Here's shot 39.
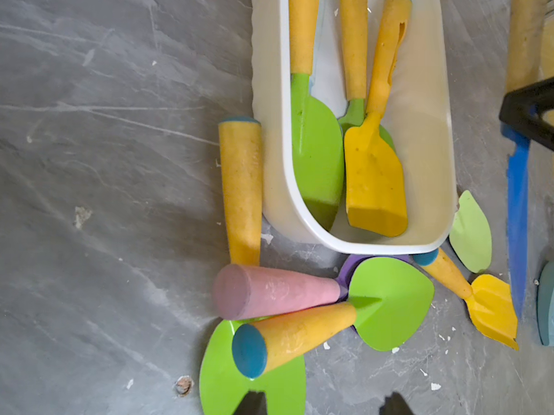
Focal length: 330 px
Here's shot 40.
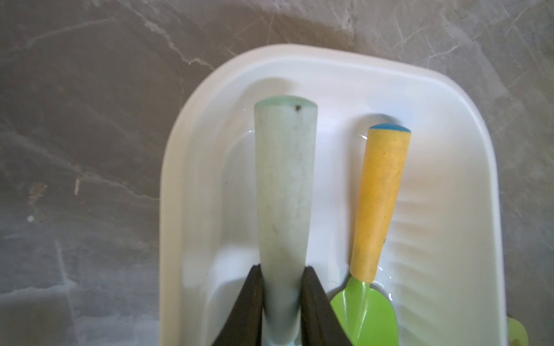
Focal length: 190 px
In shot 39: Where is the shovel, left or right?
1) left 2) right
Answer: 2)
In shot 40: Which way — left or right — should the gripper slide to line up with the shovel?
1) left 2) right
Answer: 2)
